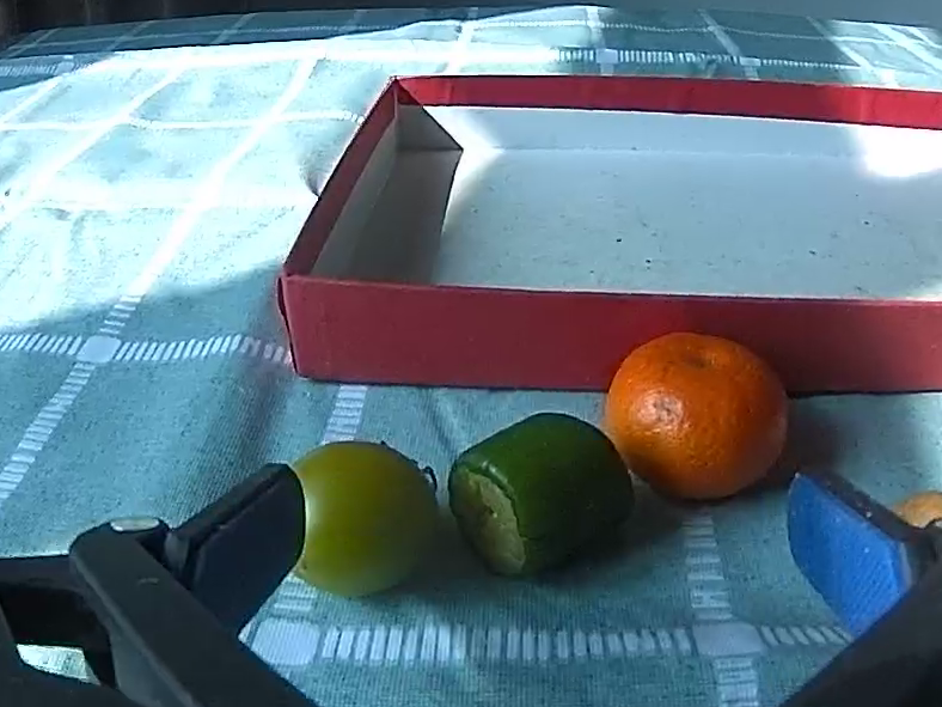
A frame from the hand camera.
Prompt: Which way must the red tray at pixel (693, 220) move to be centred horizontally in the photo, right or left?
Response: left

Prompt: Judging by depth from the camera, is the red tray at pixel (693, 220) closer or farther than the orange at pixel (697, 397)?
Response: farther

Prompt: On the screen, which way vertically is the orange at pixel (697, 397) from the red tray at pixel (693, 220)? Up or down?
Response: down

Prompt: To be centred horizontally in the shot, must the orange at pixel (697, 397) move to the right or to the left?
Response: left

